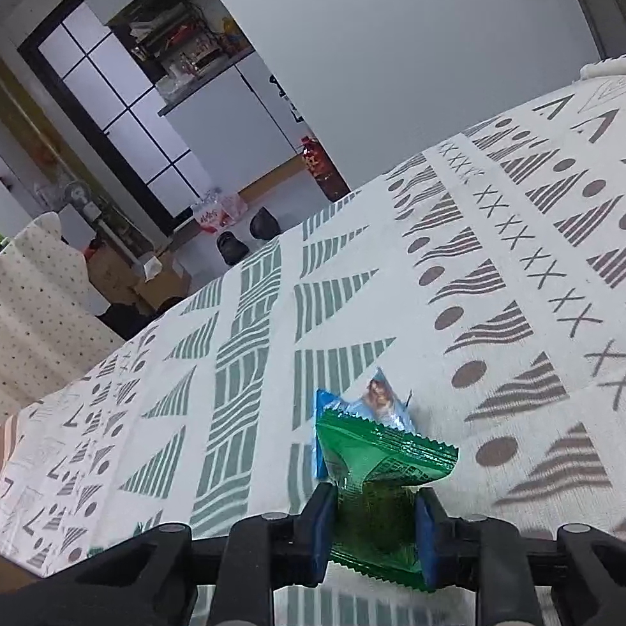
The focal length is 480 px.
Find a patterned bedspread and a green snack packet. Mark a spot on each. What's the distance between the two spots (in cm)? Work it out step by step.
Patterned bedspread: pixel (616, 290), depth ≈ 20.6 cm
Green snack packet: pixel (379, 466), depth ≈ 12.9 cm
Gap in the image plane ≈ 13.3 cm
Depth gap = 20.6 - 12.9 = 7.7 cm
Distance = sqrt(gap in the image plane^2 + depth gap^2) = sqrt(13.3^2 + 7.7^2) = 15.4 cm
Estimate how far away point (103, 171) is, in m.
2.64
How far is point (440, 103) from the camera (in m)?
1.22
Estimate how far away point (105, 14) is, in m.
1.70
